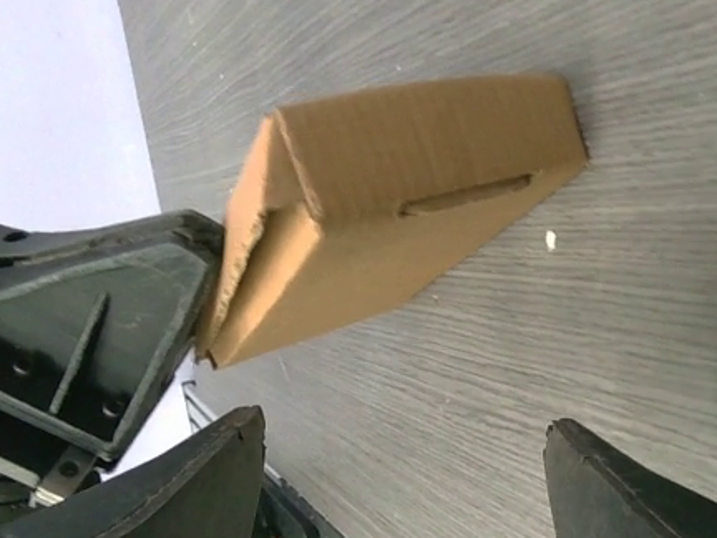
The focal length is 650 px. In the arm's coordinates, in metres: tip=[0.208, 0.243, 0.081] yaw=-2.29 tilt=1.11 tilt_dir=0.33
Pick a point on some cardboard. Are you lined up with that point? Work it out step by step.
Cardboard: at (365, 191)
Where the gripper would land if lowered straight down: (611, 366)
Offset right in the picture ~ -0.012 m
Offset up in the picture ~ 0.052 m
Picture right, in the arm's axes = (cos(yaw), sin(yaw)) = (cos(-2.29), sin(-2.29)) = (-0.659, -0.752)
Picture up, in the arm's axes = (-sin(yaw), cos(yaw)) = (0.752, -0.659)
Move = offset right * picture right + offset up * picture up = -0.012 * (-0.659, -0.752) + 0.052 * (0.752, -0.659) = (0.047, -0.025) m
Goal = tip + move = (0.208, 0.243) + (0.047, -0.025) = (0.255, 0.218) m
Distance to move = sqrt(0.047**2 + (-0.025)**2) = 0.053 m
Lined up (within 0.02 m)? 0.053 >= 0.02, so no
